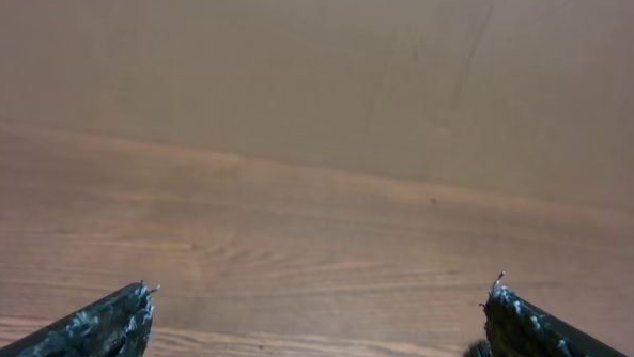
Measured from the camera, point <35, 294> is 34.8 cm away.
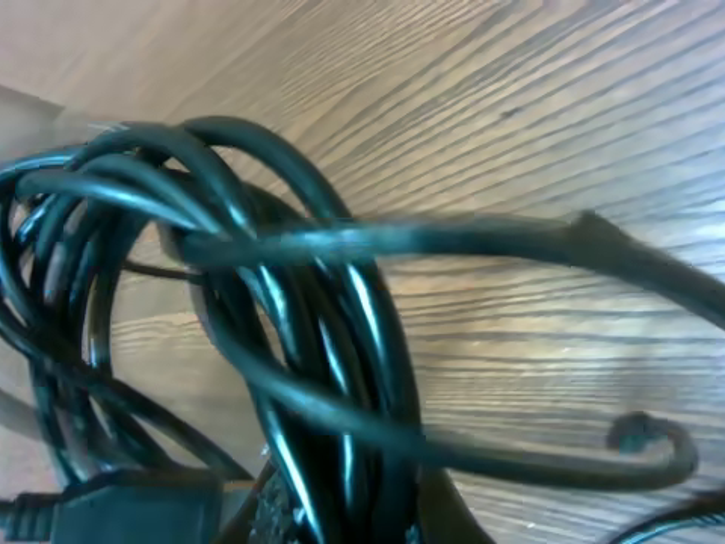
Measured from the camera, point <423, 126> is 26.5 cm away.
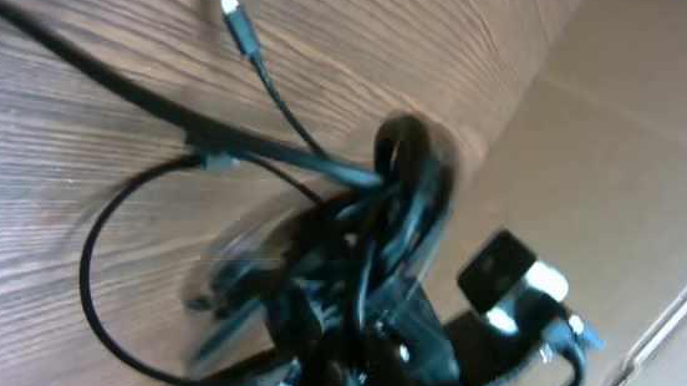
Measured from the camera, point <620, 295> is 72.1 cm away.
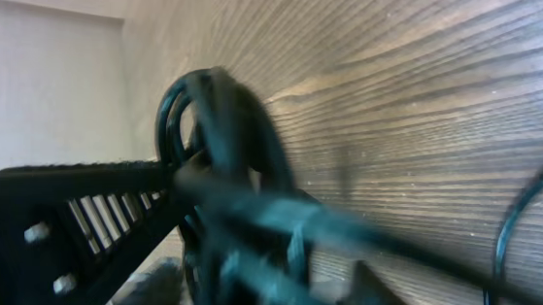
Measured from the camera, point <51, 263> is 10.5 cm away.
